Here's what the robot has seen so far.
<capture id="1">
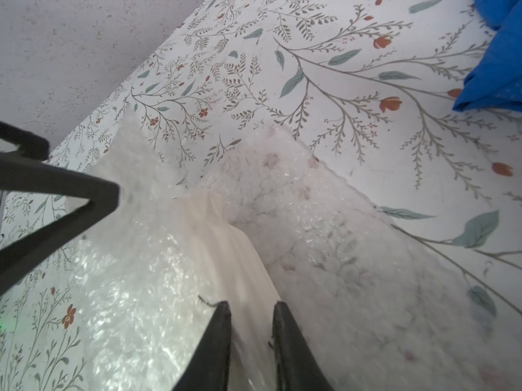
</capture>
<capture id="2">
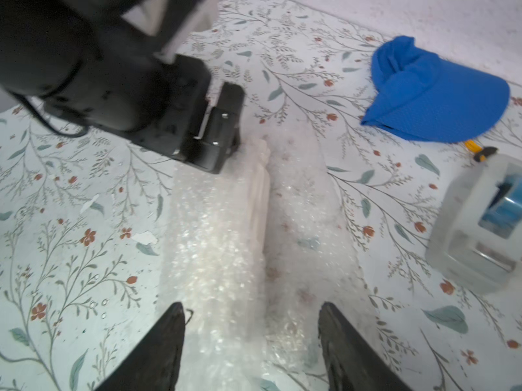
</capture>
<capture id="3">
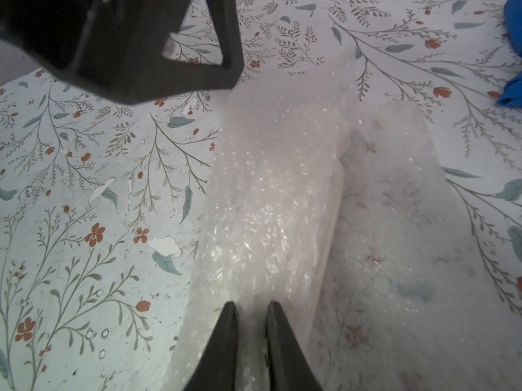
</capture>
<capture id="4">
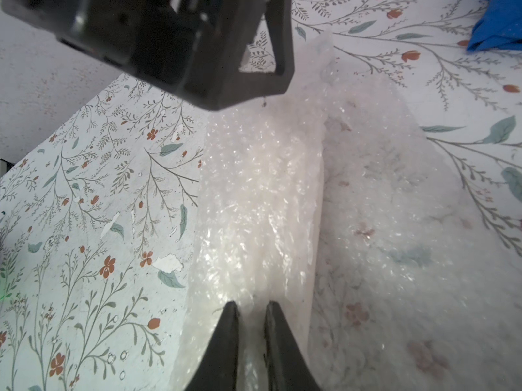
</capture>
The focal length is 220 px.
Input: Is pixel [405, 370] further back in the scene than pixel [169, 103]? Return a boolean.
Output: false
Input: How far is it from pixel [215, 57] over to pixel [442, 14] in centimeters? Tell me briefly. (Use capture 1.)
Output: Approximately 26.3 centimetres.
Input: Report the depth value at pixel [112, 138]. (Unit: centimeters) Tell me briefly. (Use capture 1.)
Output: Maybe 34.0 centimetres.
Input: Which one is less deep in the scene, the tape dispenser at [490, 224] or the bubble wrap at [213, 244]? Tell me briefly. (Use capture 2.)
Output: The bubble wrap, by the look of it.
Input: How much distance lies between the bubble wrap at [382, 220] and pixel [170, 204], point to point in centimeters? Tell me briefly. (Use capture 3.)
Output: Best guess: 18.0 centimetres.
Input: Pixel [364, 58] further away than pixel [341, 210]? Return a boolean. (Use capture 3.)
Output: true
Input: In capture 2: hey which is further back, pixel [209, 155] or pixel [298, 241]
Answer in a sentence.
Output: I'd go with pixel [298, 241].
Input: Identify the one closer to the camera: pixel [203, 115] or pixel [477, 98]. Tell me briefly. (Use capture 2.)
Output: Pixel [203, 115], by the look of it.
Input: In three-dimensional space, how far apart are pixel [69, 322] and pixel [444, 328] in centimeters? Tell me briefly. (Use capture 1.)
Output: Just about 30.6 centimetres.
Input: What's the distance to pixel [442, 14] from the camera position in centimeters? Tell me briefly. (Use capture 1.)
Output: About 19.9 centimetres.
